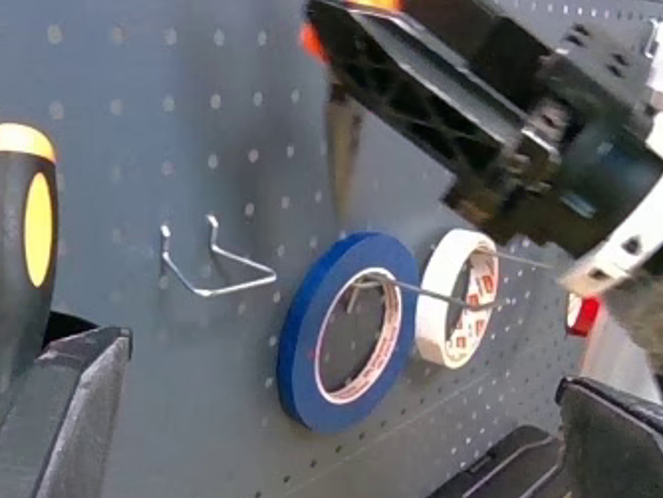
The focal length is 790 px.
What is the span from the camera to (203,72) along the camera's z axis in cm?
31.5

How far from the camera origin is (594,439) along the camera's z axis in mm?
113

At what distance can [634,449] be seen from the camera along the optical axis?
0.102 meters

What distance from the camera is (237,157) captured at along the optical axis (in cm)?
33.7

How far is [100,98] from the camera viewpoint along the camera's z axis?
281mm

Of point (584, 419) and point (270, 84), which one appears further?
point (270, 84)

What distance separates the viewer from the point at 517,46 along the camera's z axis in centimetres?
29.6

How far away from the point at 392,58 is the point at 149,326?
5.56 inches

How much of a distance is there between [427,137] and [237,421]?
0.168 meters

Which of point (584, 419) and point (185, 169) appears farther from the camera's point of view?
point (185, 169)

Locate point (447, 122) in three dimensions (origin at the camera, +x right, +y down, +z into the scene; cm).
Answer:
(3.8, -4.2, 26.9)

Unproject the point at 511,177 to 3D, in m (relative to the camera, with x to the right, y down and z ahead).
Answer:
(0.060, -0.023, 0.272)

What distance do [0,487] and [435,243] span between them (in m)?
0.408

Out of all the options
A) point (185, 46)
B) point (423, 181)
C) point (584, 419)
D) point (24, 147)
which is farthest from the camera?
point (423, 181)

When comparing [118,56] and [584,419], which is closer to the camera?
[584,419]

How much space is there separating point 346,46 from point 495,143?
0.060 m

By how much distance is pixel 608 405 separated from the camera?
111mm

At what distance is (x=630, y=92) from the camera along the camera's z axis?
0.268 m

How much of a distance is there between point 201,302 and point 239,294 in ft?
0.072

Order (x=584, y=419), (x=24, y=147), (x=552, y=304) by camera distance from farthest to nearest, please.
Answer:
(x=552, y=304) → (x=24, y=147) → (x=584, y=419)

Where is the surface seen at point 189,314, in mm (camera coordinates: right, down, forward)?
(-61, 28, 333)

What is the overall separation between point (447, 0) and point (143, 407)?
199 millimetres

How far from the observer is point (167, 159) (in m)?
0.309
